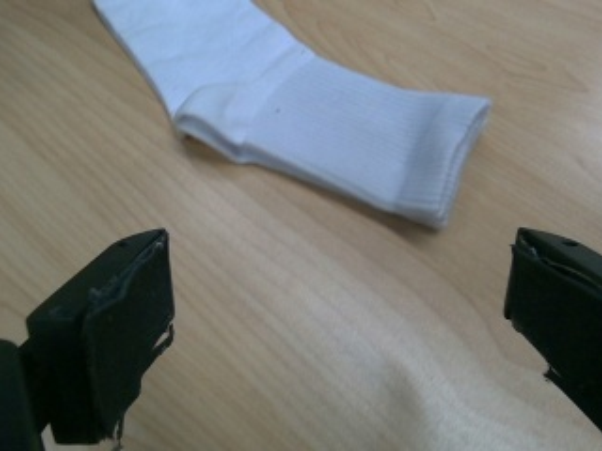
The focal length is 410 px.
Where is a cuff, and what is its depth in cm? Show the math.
Pixel: (443, 160)
Edge pixels: (416, 146), (464, 164)
Size in the image = √((464 - 416)² + (164 - 146)²) = 51 px
Real size ≈ 2.4 cm
Distance = focal length × real size / size in the image = 410 × 2.4 / 51 = 19.3 cm
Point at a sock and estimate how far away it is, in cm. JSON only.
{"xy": [283, 93], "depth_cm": 21.7}
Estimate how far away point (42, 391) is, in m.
0.063
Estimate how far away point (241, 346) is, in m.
0.163
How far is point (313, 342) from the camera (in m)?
0.163
